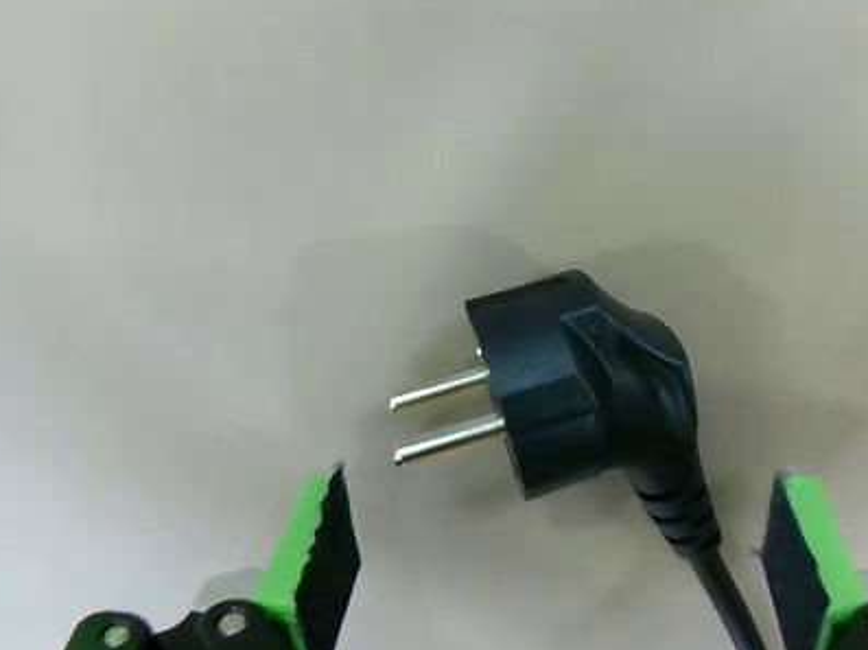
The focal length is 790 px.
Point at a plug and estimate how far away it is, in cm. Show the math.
Pixel: (584, 375)
Edge pixels: (548, 491), (611, 295)
Size in the image = √((611 - 548)² + (491 - 295)²) = 206 px
True size ≈ 3.6 cm
Distance from the camera = focal length × true size / size in the image = 790 × 3.6 / 206 = 13.8 cm
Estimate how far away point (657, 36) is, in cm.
13.5
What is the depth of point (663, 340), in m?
0.134
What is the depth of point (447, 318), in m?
0.153
